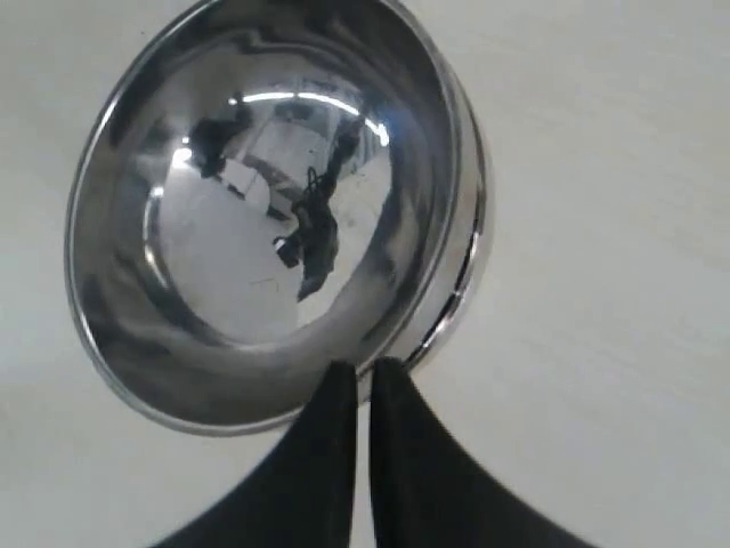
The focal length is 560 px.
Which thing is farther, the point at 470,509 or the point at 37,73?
the point at 37,73

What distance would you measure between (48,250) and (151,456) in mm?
125

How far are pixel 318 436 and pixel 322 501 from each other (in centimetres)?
1.7

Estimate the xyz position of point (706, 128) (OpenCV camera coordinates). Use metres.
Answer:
(0.118, -0.042, 0.195)

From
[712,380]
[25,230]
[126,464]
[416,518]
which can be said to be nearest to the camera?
[416,518]

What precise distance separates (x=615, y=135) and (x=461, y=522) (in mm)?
179

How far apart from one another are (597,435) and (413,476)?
145 mm

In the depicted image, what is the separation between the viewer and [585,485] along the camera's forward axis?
0.638ft

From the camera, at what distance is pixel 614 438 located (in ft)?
0.633

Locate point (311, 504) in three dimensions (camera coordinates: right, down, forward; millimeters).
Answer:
(-6, 30, 67)

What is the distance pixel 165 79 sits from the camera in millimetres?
196

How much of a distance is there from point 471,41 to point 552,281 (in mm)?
103

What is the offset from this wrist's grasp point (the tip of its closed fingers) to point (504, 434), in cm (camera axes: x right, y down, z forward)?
(5.2, 3.6, 8.6)

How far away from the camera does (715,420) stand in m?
0.183

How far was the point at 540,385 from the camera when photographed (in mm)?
204

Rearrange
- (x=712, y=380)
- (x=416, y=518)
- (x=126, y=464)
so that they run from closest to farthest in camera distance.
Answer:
1. (x=416, y=518)
2. (x=712, y=380)
3. (x=126, y=464)

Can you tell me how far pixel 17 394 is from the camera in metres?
0.298

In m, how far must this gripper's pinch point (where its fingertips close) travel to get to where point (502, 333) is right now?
0.105

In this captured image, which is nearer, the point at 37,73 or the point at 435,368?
the point at 435,368

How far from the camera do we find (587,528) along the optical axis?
0.631 ft

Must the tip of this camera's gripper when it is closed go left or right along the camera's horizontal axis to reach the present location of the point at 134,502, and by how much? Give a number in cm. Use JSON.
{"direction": "left", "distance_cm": 10.6}

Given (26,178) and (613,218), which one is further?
(26,178)

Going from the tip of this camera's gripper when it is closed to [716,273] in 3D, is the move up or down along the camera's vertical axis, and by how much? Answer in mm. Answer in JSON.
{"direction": "up", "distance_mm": 24}

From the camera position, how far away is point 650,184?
7.85 inches

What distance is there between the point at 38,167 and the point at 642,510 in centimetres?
32.8

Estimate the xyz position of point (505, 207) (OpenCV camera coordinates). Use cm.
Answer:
(5.5, -1.6, 21.7)

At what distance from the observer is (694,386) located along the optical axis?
18.6cm
